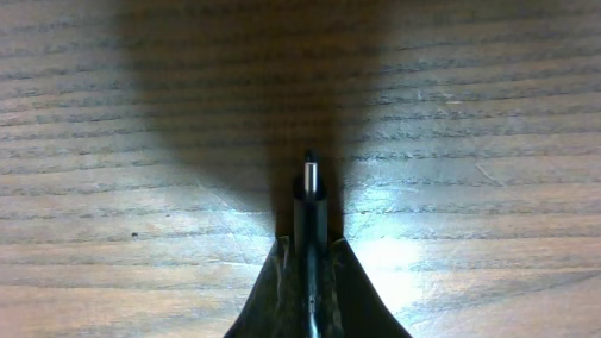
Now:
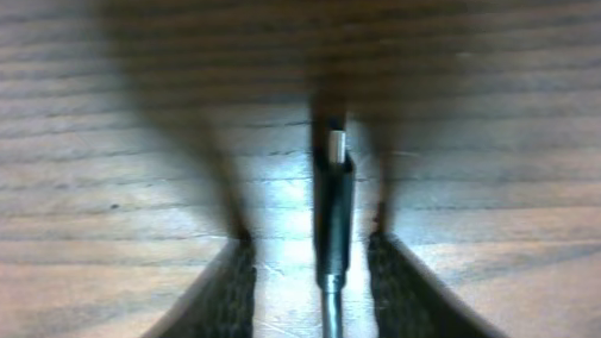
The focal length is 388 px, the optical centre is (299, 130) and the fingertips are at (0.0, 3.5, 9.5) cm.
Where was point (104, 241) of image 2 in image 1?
[122, 266]
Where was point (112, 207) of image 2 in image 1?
[132, 235]
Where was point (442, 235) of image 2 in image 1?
[439, 262]
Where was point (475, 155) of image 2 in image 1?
[467, 189]
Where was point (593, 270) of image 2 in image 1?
[583, 296]
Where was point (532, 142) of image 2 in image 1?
[520, 178]
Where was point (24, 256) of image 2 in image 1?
[47, 279]
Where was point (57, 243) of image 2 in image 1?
[79, 267]
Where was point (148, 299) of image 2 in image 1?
[161, 320]
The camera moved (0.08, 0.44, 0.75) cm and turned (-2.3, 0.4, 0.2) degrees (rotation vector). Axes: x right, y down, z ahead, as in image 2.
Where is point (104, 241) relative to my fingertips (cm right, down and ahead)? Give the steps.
Same point in image 1: (122, 266)
Lens distortion: small
With the camera's turn undone = (122, 266) rotated by (2.3, -0.4, -0.2) degrees = (122, 250)
Disparity in x = 122 - 104 = 18 px
Pixels from centre = 122 - 299 = -177 px
Depth = (focal length * move right - pixels from centre * move ahead) / disparity = (388 * 0.08 - (-177) * 0.75) / 18 = (31.04 - (-132.75)) / 18 = 163.79 / 18 = 9.1 cm
Right of the camera = (x - centre x) * depth / focal length = (104 - 299) * 9.1 / 388 = -4.6 cm
Down from the camera = (y - centre y) * depth / focal length = (241 - 130) * 9.1 / 388 = 2.6 cm
From the fingertips = (right, down, depth) - fingertips = (-4.6, 2.6, 9.1) - (0.0, 3.5, 9.5) = (-4.6, -0.9, -0.4) cm
Between the fingers? maybe
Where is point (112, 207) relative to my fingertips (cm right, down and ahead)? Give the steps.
Same point in image 1: (132, 235)
Lens distortion: small
With the camera's turn undone = (132, 235) rotated by (2.3, -0.4, -0.2) degrees = (131, 219)
Disparity in x = 131 - 112 = 19 px
Pixels from centre = 131 - 299 = -168 px
Depth = (focal length * move right - pixels from centre * move ahead) / disparity = (388 * 0.08 - (-168) * 0.75) / 19 = (31.04 - (-126)) / 19 = 157.04 / 19 = 8.3 cm
Right of the camera = (x - centre x) * depth / focal length = (112 - 299) * 8.3 / 388 = -4.0 cm
Down from the camera = (y - centre y) * depth / focal length = (207 - 130) * 8.3 / 388 = 1.6 cm
From the fingertips = (right, down, depth) - fingertips = (-4.0, 1.6, 8.3) - (0.0, 3.5, 9.5) = (-4.0, -1.9, -1.2) cm
Between the fingers? no
